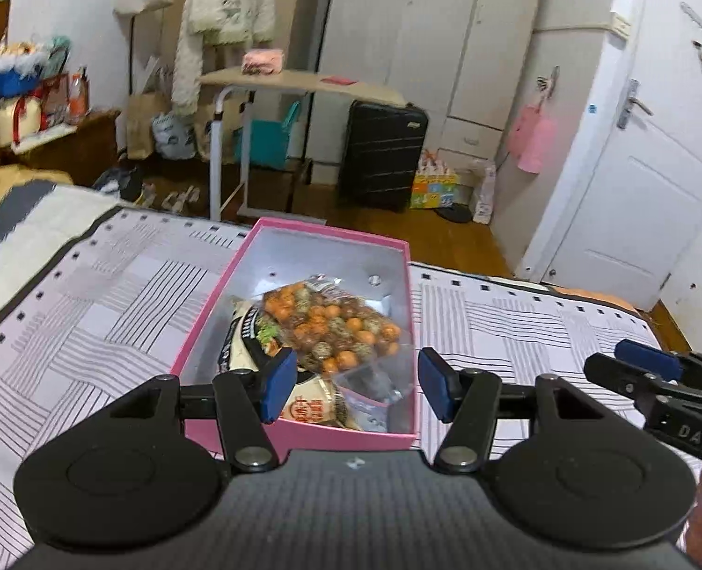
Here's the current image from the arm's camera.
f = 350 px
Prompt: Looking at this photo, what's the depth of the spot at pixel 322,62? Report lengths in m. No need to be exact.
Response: Somewhere near 1.4 m.

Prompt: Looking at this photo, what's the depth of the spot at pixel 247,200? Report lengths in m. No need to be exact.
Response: Somewhere near 1.5 m.

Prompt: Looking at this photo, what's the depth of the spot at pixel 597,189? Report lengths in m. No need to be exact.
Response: Somewhere near 1.2 m.

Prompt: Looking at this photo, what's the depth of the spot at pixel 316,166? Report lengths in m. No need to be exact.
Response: Somewhere near 1.8 m.

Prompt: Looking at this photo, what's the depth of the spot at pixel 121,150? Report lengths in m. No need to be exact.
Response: Somewhere near 1.5 m.

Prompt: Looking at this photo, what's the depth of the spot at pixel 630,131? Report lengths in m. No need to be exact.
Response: Somewhere near 1.0 m.

